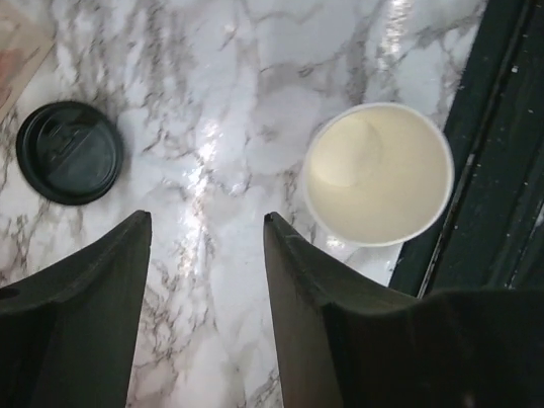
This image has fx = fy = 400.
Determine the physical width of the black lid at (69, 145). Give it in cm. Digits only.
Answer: 9.2
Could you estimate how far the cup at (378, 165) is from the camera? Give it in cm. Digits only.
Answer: 34.0
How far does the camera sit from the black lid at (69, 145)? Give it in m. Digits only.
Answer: 0.351
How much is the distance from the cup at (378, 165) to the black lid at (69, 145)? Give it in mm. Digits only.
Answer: 272
